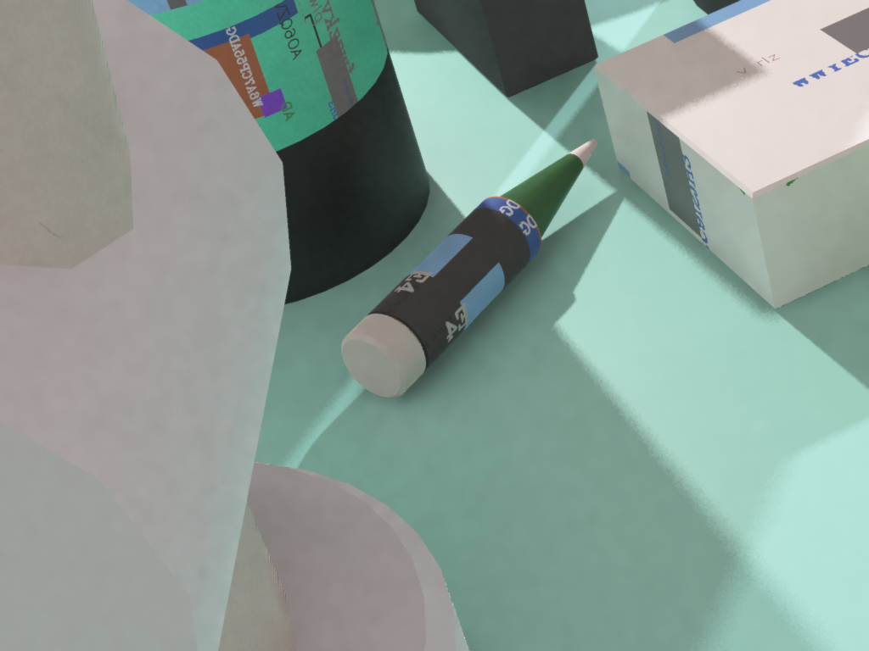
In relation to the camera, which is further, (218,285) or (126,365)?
(218,285)

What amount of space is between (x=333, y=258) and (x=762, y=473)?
0.133m

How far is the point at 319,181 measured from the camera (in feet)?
1.567

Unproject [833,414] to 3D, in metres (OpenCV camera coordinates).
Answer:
(0.079, 0.018, 0.407)

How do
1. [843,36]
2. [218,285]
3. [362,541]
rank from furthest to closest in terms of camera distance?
[843,36]
[362,541]
[218,285]

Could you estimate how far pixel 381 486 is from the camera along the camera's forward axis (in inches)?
16.78

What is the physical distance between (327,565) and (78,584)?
101 mm

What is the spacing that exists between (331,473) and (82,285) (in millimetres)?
169

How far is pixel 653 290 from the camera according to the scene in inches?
17.99

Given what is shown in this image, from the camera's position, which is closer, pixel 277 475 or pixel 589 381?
pixel 277 475

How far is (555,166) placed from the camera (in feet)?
1.592

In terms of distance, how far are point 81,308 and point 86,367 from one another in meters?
0.010

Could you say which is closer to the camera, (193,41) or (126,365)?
(126,365)

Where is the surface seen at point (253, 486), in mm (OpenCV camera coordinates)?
(-33, 30, 379)

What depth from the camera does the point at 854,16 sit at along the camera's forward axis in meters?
0.470

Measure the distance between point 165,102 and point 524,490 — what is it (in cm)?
13.4

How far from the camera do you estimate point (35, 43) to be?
258 mm

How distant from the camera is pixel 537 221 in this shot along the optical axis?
47.2 cm

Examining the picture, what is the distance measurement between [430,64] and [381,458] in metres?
0.170

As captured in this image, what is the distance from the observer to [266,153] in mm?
338

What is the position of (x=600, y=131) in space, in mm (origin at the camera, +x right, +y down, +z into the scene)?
(42, -49, 518)

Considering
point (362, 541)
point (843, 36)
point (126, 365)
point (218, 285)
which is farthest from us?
point (843, 36)

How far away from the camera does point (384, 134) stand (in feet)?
1.604
